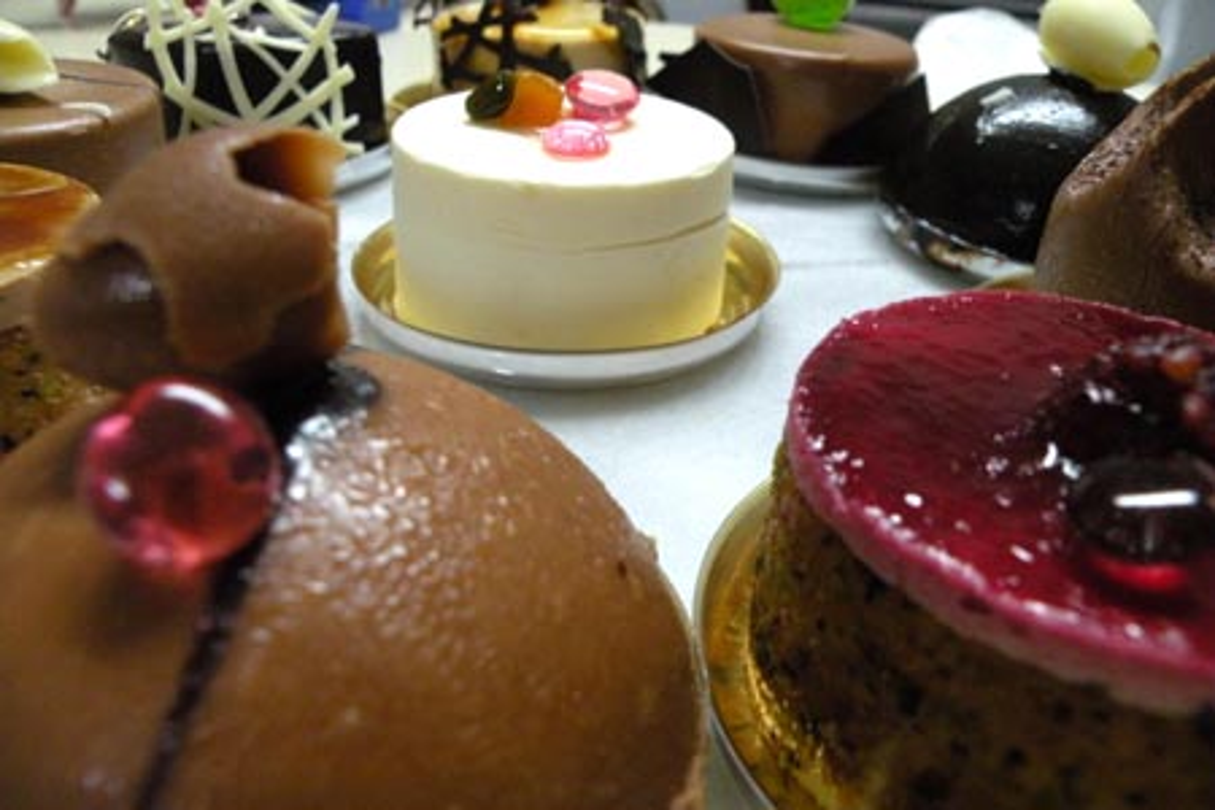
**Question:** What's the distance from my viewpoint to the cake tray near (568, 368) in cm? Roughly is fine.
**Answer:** 38

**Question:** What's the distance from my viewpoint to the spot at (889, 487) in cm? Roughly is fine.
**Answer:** 28

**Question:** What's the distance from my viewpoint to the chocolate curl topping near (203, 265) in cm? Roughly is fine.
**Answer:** 24

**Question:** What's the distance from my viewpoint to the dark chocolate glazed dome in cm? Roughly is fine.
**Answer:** 45

